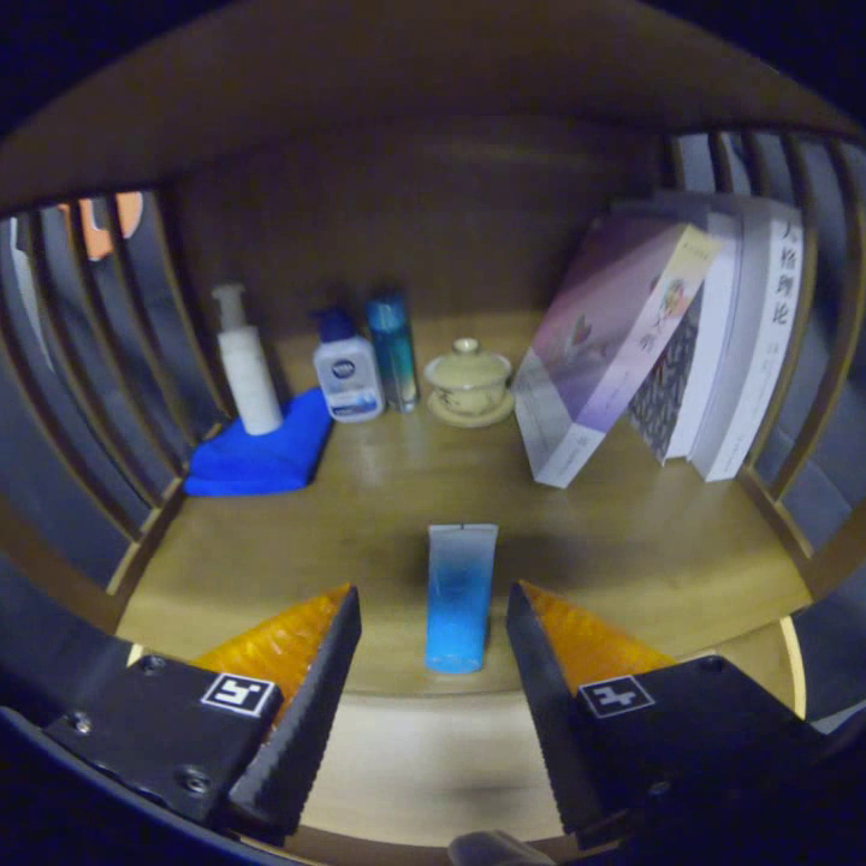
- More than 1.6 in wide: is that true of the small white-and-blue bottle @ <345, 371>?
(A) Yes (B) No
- (A)
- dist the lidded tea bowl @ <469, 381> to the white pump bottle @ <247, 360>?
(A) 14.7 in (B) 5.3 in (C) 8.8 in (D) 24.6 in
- (C)
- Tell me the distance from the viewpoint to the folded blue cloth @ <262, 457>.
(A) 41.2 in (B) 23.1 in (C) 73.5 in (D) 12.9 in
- (D)
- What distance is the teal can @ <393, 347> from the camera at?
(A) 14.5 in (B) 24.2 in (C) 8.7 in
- (A)
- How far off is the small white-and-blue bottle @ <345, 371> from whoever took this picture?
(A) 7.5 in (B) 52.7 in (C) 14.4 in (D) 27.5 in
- (C)
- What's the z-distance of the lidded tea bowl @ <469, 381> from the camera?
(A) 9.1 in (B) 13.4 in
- (B)
